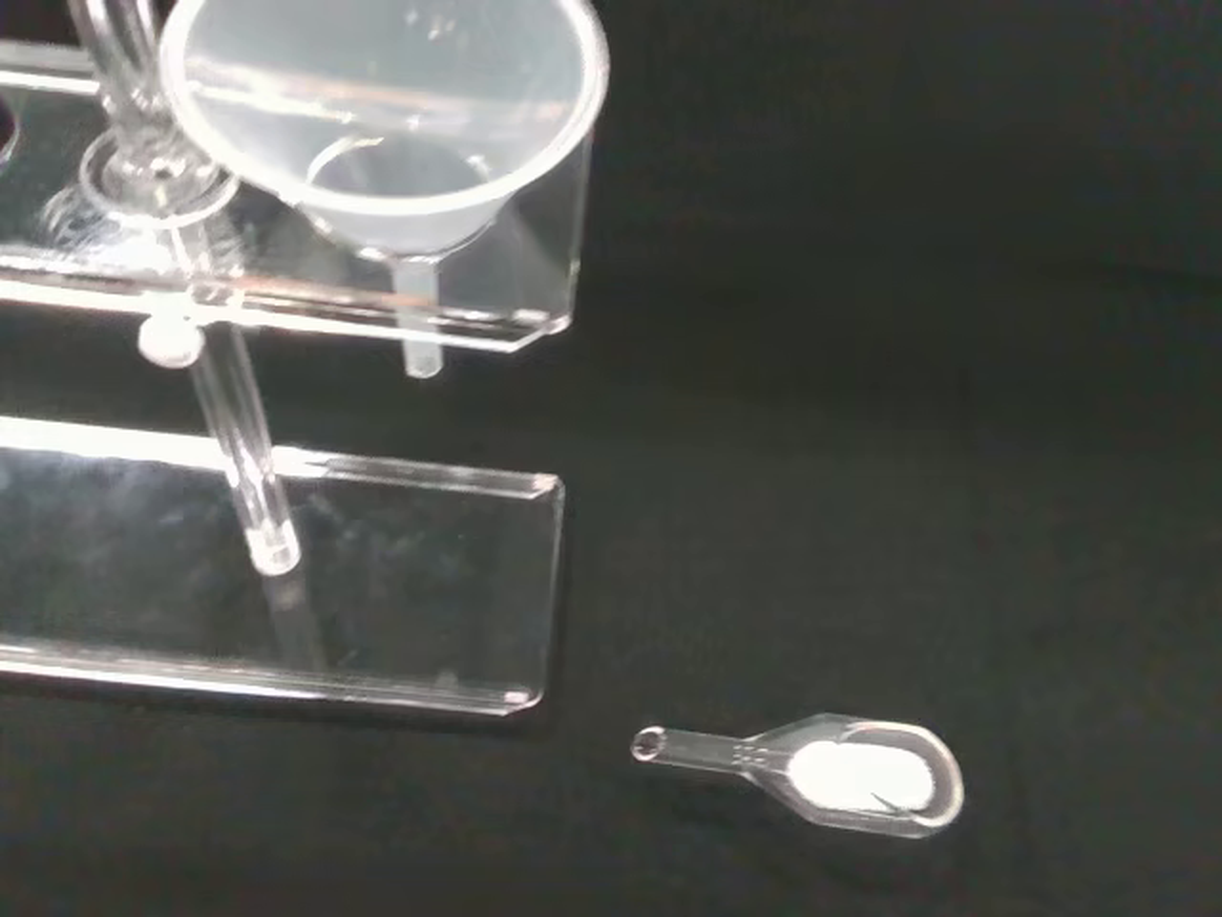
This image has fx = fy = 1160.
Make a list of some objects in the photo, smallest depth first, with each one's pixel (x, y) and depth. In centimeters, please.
- clear acrylic funnel stand: [413, 174], 27.8 cm
- clear glass weighing funnel: [400, 127], 28.1 cm
- clear glass weighing funnel: [833, 770], 38.8 cm

